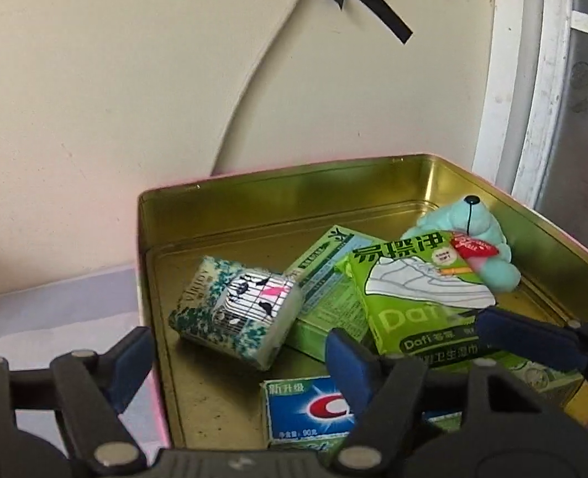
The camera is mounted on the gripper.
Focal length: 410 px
Q: I'd like to know how much farther the tin at (359, 191) is than the spot at pixel (98, 154) from where the camera is.
A: Just about 4.3 in.
Q: I'd like to know how much farther the spot at pixel (132, 224) is than the tissue pack at (235, 312) from where the camera is.
A: Just about 3.7 in.
Q: I'd like to know how much farther the spot at pixel (144, 202) is than the spot at pixel (317, 383) from where the camera is.
A: Just about 4.6 in.
